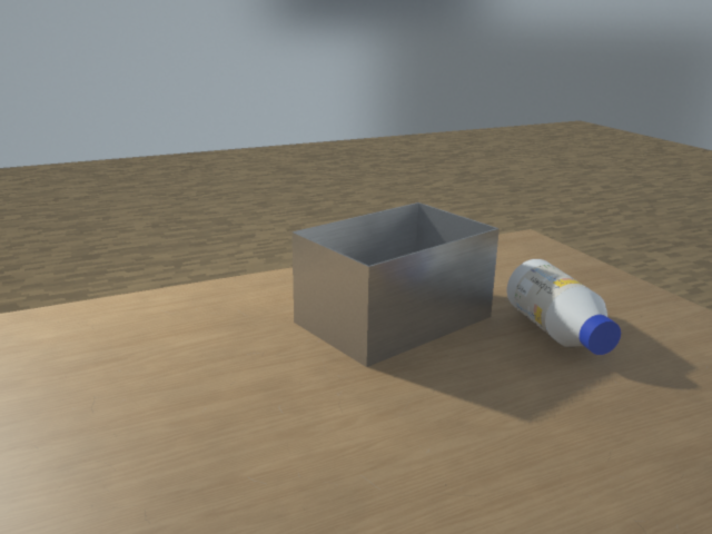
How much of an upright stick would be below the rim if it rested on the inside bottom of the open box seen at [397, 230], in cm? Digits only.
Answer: 9
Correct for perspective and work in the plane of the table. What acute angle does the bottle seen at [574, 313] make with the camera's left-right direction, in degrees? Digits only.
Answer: 73
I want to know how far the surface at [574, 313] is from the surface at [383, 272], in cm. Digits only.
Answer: 16
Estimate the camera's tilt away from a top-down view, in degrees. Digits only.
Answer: 68
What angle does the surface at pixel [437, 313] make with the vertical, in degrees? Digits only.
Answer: 0
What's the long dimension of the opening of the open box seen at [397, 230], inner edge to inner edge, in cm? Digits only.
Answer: 15
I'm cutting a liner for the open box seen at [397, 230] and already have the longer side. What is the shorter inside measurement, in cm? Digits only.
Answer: 10
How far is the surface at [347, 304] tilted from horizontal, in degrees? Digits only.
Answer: 90
